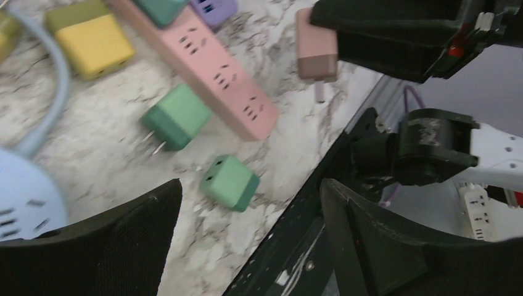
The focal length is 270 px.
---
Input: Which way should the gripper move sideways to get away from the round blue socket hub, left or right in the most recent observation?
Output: Right
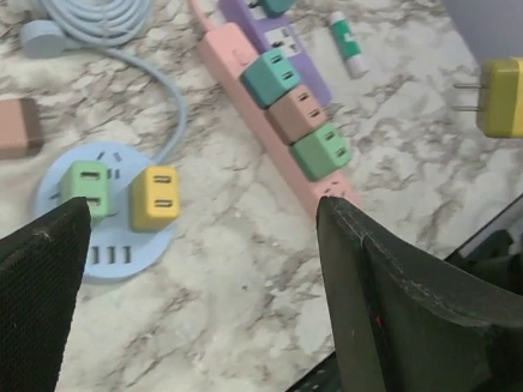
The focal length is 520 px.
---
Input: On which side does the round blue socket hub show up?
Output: Left
